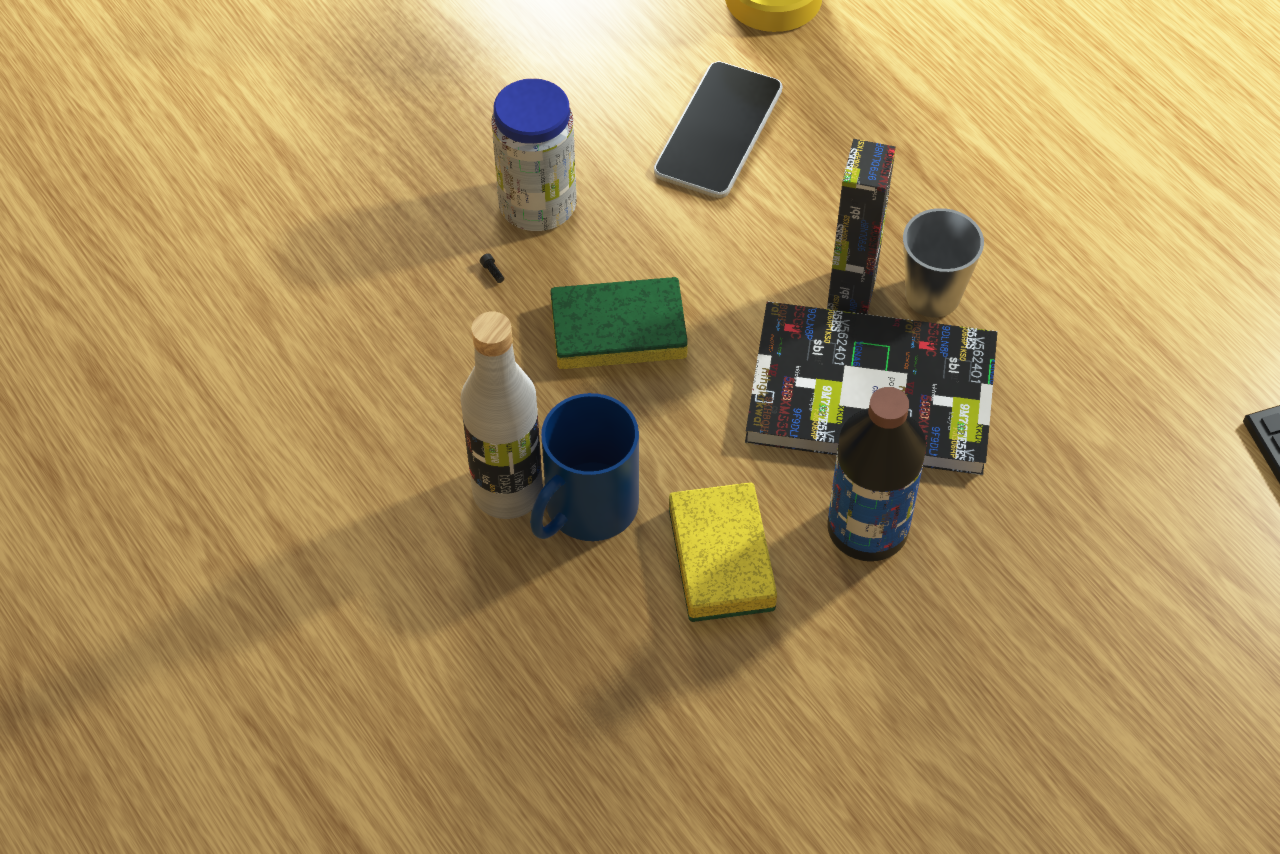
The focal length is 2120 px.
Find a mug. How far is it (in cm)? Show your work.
Location: (588, 447)
Opposite edges: (583, 540), (590, 393)
Span in the image = sqrt((590 - 583)^2 + (540 - 393)^2) = 147 px
Real span: about 12.5 cm
Distance from the camera = focal length * real span / span in the image = 2120 * 12.5 / 147 = 180.3 cm
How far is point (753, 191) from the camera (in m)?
1.978
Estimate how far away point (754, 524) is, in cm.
174.8
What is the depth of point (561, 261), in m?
1.932
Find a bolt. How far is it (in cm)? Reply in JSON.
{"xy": [490, 265], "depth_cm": 191.7}
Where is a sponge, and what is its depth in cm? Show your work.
Location: (618, 323)
Opposite edges: (554, 328), (683, 317)
Span in the image = sqrt((683 - 554)^2 + (328 - 317)^2) = 129 px
Real span: about 11.4 cm
Distance from the camera = focal length * real span / span in the image = 2120 * 11.4 / 129 = 187.3 cm
